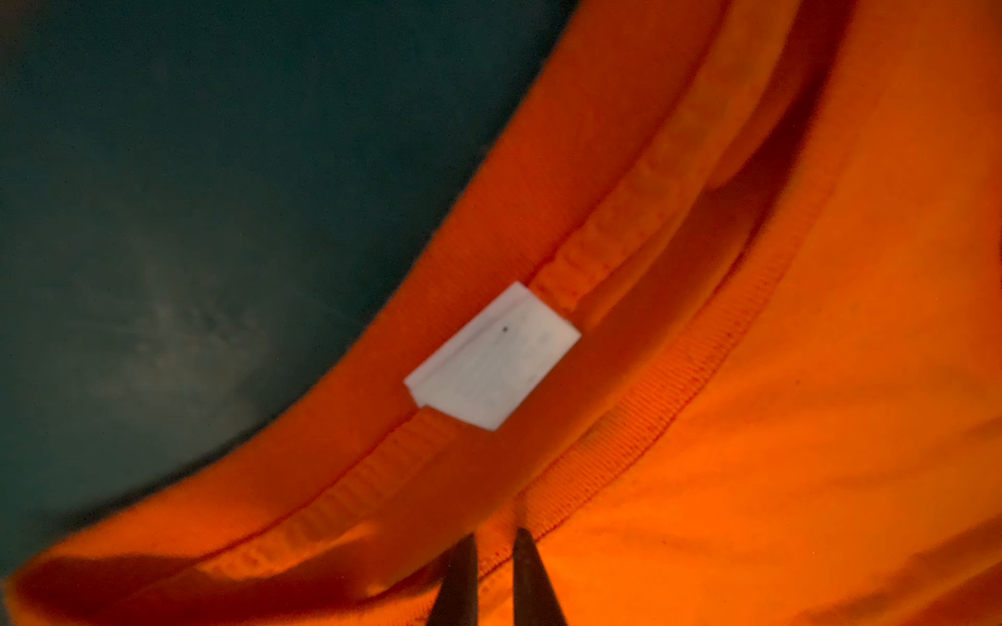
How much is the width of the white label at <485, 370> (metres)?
0.029
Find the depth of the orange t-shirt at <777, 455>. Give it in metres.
0.107
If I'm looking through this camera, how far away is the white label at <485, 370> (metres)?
0.070
